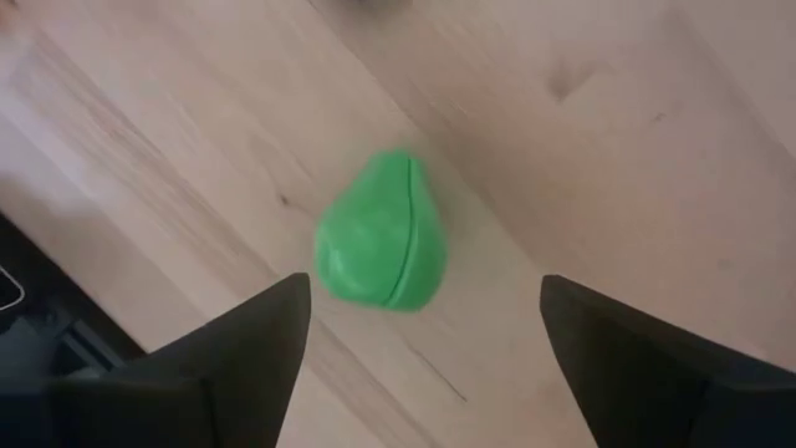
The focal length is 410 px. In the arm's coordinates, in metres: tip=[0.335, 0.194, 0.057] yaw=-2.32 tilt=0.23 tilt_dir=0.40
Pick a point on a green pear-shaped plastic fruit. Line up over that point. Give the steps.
Green pear-shaped plastic fruit: pixel (381, 248)
Going straight down, the gripper lands at: (447, 250)
Error right in the image ≈ -0.021 m
Error up in the image ≈ 0.002 m
Image right, in the arm's axes = (cos(yaw), sin(yaw)) = (cos(-2.32), sin(-2.32)) = (-0.681, -0.732)
Image up, in the arm's axes = (-sin(yaw), cos(yaw)) = (0.732, -0.681)
Move = error right × image right + error up × image up = -0.021 × (-0.681, -0.732) + 0.002 × (0.732, -0.681) = (0.016, 0.014) m
New position = tip + move = (0.335, 0.194) + (0.016, 0.014) = (0.351, 0.208) m
Distance to move = √(0.016² + 0.014²) = 0.021 m
Lined up already (within 0.02 m)? 0.021 ≥ 0.02, so no
